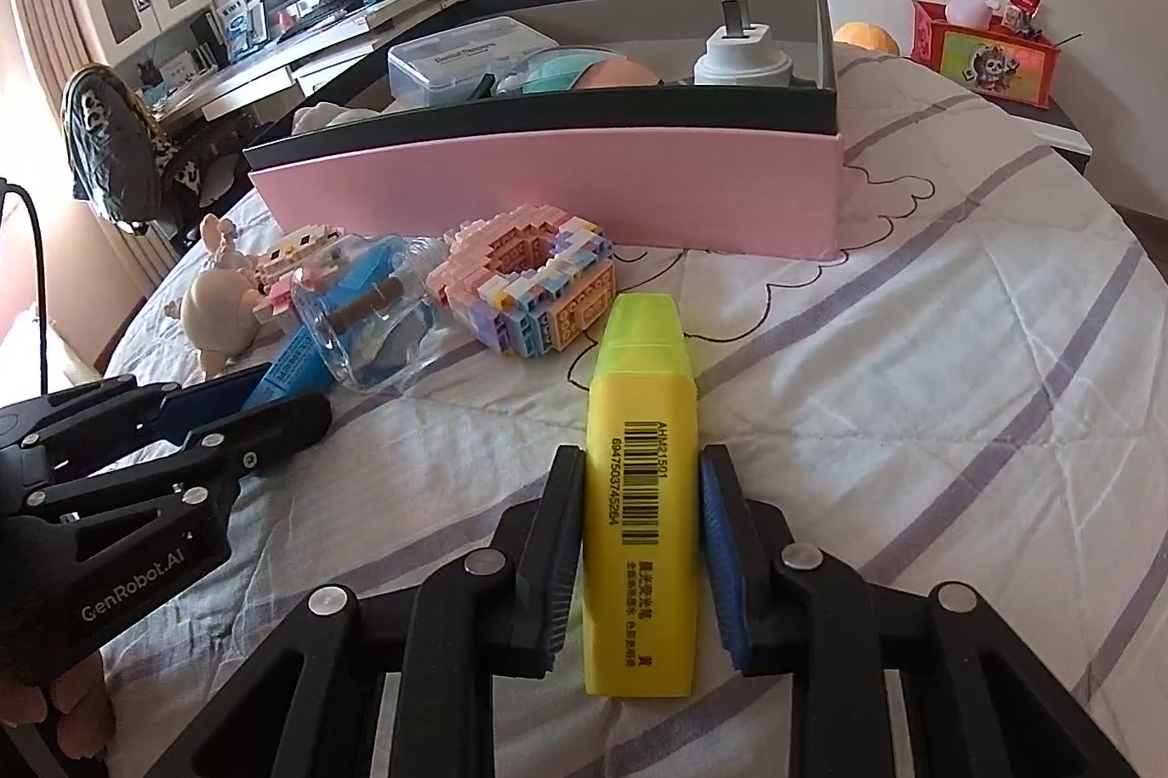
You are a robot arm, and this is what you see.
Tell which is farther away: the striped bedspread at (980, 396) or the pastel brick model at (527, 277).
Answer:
the pastel brick model
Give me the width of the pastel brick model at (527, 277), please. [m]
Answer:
0.049 m
